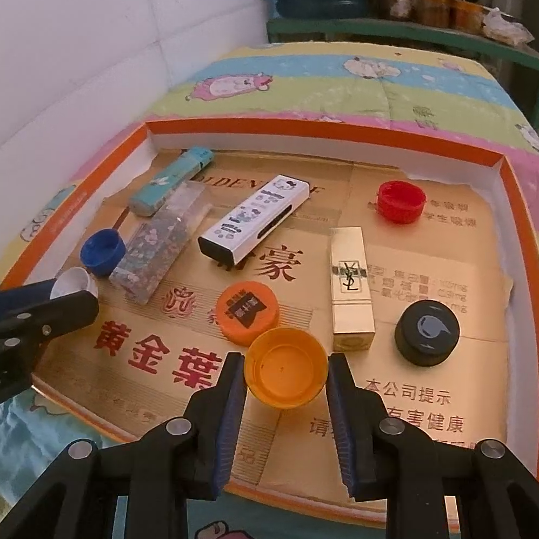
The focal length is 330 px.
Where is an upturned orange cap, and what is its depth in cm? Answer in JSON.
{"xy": [286, 366], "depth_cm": 11.8}
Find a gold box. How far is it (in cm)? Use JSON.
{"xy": [351, 285], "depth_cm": 14.8}
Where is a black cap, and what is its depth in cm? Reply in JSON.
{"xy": [427, 332], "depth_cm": 13.8}
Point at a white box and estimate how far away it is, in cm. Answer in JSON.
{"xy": [254, 220], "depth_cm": 18.2}
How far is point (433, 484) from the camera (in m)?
0.056
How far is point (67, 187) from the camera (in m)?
0.271
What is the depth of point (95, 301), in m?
0.157
